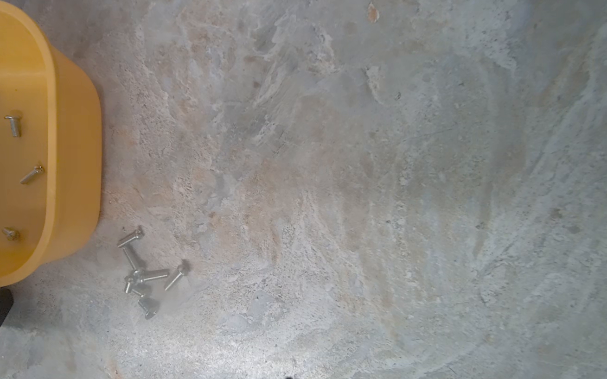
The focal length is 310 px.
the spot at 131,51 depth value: 0.233m
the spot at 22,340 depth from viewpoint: 0.225m
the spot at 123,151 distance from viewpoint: 0.231m
